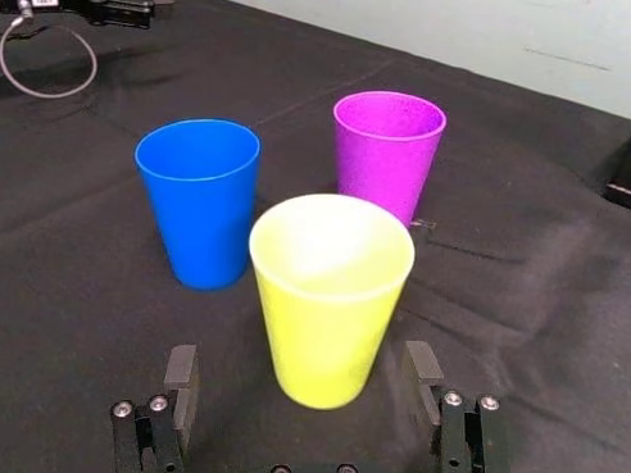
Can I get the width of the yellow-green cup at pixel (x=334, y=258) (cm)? around 5.4 centimeters
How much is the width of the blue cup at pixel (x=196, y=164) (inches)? around 2.0 inches
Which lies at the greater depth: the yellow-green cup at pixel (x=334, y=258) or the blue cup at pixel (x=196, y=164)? the blue cup
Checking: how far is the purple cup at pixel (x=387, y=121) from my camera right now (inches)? around 12.9 inches
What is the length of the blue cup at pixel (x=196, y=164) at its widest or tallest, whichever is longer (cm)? around 9.6 centimeters
